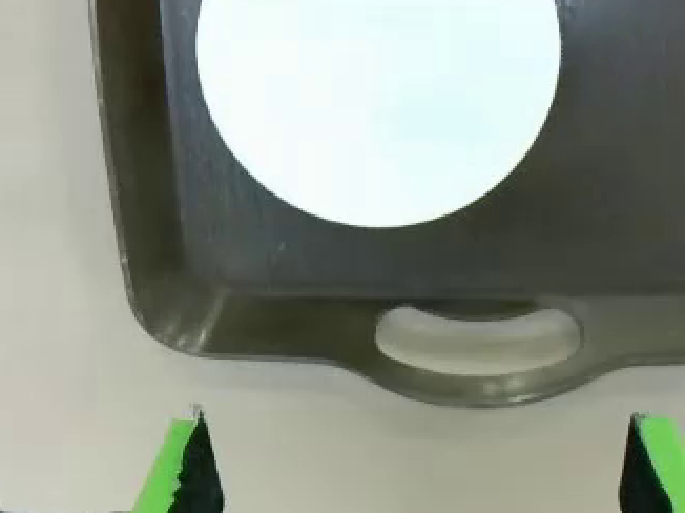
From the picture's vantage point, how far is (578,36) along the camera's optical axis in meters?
0.266

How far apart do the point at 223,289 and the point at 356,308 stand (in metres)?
0.058

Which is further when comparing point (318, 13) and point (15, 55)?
point (15, 55)

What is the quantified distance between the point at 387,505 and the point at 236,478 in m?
0.078

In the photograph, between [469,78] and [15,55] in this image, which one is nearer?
[469,78]

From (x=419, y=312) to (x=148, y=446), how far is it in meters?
0.163

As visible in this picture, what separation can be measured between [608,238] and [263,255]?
0.468 ft

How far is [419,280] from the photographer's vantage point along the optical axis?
315 millimetres

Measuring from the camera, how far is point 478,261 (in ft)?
1.008

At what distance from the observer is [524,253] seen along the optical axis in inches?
11.93

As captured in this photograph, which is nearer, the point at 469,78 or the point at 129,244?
the point at 469,78

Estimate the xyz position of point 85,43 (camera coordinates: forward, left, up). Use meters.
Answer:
(0.300, 0.109, 0.088)

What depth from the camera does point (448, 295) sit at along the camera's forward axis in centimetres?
31.5

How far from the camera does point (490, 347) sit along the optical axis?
1.039 ft

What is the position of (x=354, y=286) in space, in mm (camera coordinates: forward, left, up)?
(320, -5, -13)

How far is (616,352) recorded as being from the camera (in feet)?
0.956

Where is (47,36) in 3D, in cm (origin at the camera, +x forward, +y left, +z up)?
(30.1, 12.8, 9.2)

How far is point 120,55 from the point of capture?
278 mm

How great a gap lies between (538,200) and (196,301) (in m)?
0.149

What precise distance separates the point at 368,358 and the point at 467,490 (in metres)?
0.103

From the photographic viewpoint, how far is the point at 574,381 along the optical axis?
289mm
